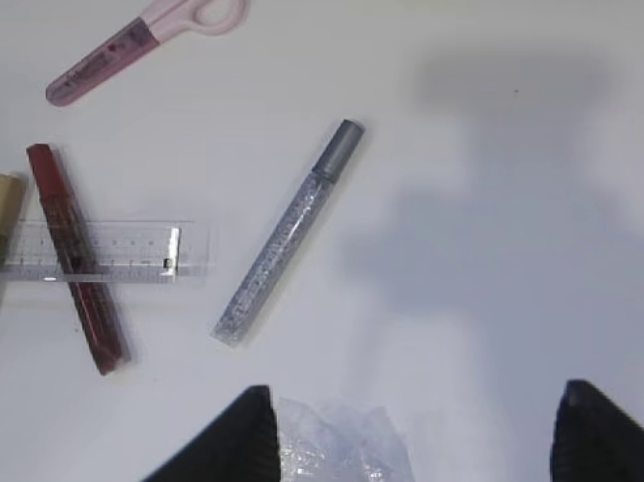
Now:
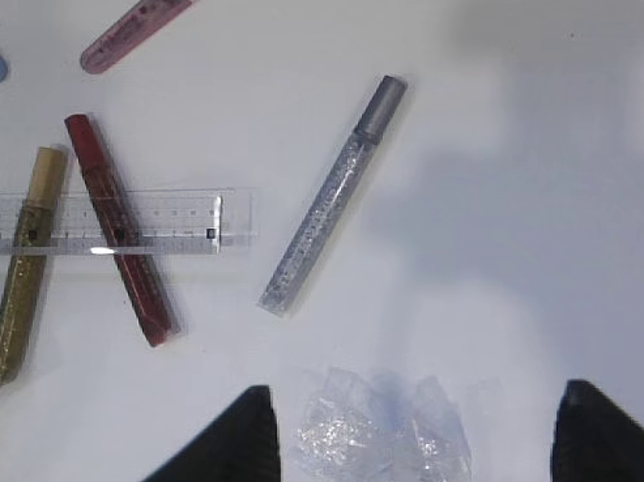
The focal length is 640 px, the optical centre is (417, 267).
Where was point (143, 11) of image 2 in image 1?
[111, 48]
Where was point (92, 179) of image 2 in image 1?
[50, 207]
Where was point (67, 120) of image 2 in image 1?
[29, 149]
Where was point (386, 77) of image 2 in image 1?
[345, 121]
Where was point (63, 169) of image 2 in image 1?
[21, 196]
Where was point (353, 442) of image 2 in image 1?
[301, 470]
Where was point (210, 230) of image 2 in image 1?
[167, 260]
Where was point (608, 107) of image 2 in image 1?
[549, 158]
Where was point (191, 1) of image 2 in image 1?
[159, 42]
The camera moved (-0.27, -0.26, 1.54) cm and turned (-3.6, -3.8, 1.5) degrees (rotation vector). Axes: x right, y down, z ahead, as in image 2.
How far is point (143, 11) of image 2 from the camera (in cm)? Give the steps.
In image 1: (111, 48)
Lens distortion: small
With the camera's turn undone = (111, 48) rotated by (3.6, 3.8, -1.5) degrees = (149, 17)
Shift in x = 149 - 143 = 6 px, too small to triangulate
Estimated depth ≈ 34.2 cm
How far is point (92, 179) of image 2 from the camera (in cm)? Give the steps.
In image 1: (50, 207)
Lens distortion: small
With the camera's turn undone = (50, 207) rotated by (3.6, 3.8, -1.5) degrees = (100, 178)
Shift in x = 100 - 92 = 8 px, too small to triangulate
Estimated depth ≈ 33.4 cm
